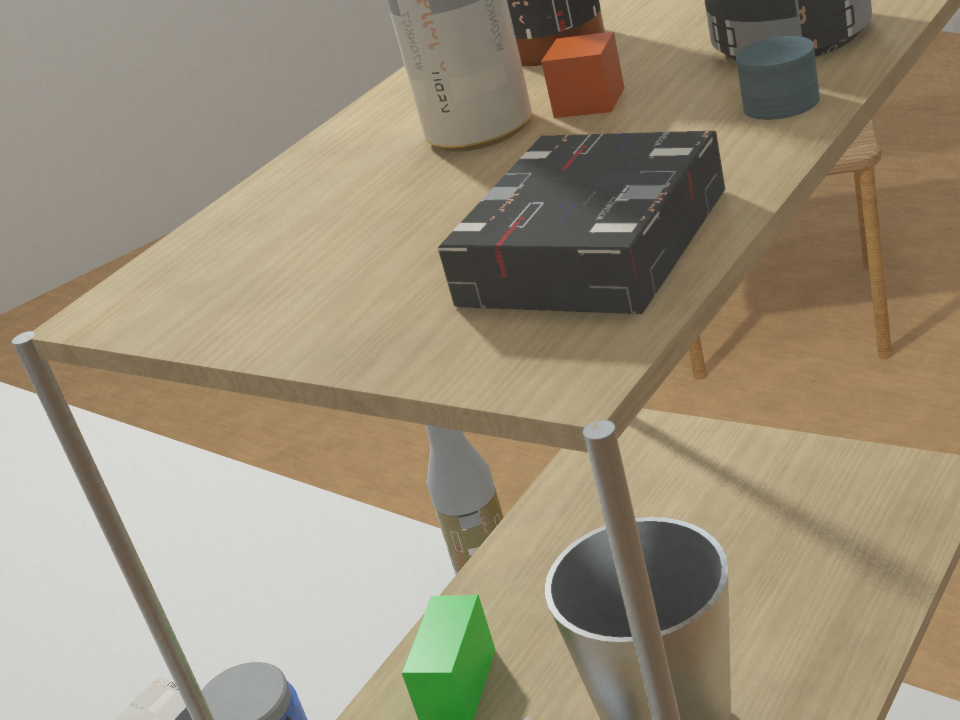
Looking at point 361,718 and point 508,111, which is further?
point 361,718

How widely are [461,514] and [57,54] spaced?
3.113m

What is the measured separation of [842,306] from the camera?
9.941ft

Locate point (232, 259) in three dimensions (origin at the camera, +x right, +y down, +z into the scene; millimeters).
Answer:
(-108, -44, 599)

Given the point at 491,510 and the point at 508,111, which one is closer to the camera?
the point at 508,111

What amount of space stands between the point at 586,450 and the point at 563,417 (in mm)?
13

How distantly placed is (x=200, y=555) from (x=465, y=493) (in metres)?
0.399

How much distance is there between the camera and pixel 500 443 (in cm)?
289.0

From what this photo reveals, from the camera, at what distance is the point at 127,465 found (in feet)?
5.591

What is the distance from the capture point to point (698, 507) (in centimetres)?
86.9

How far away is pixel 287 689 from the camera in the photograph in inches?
42.00

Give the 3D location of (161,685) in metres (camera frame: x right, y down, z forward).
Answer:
(-0.283, 0.289, 1.222)

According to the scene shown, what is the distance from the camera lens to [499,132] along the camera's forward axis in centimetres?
63.4

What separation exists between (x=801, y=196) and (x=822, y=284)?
8.776ft

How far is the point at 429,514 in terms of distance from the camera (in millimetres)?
2737

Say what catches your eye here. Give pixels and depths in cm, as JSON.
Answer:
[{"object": "block", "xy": [449, 659], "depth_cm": 74.1}]

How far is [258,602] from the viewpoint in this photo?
1.411 metres

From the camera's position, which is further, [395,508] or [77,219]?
[77,219]
